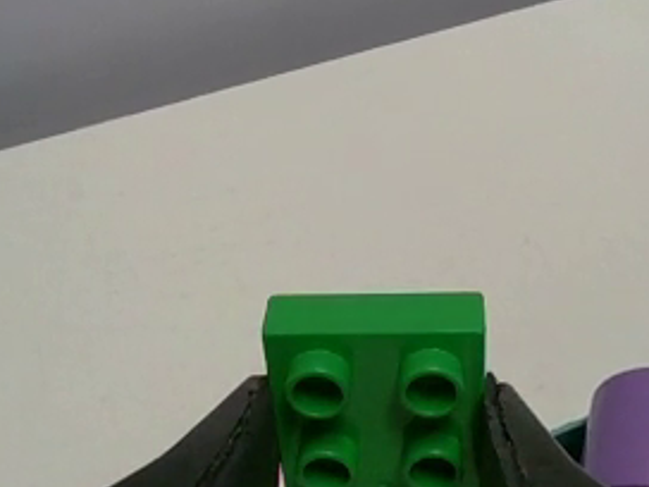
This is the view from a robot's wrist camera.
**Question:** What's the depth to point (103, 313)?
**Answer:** 0.394 metres

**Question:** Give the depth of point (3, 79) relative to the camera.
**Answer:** 0.487 metres

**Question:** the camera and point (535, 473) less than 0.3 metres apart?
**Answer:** yes

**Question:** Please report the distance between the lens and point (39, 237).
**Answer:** 0.427 metres

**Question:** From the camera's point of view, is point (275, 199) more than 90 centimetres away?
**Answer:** no

